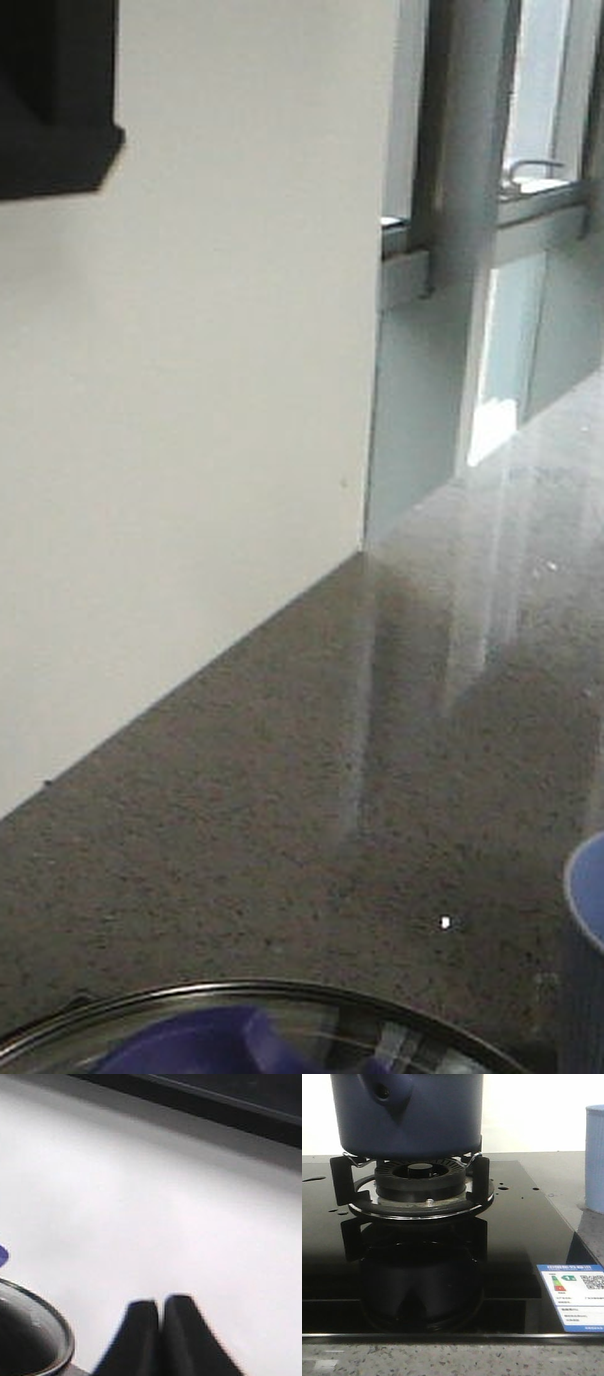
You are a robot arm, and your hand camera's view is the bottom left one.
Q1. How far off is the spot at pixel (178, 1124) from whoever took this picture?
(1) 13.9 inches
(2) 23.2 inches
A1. (2) 23.2 inches

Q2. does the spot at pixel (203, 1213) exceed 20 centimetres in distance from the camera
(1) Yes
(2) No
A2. (1) Yes

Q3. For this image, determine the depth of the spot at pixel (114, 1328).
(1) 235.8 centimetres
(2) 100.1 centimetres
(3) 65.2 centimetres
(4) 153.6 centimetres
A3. (3) 65.2 centimetres

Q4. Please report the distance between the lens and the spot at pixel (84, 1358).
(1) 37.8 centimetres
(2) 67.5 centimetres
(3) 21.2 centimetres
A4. (2) 67.5 centimetres

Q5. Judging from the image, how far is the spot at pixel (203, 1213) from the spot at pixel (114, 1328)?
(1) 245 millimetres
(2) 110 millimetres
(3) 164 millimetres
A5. (3) 164 millimetres

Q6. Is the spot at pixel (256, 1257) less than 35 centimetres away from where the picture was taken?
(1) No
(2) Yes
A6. (1) No

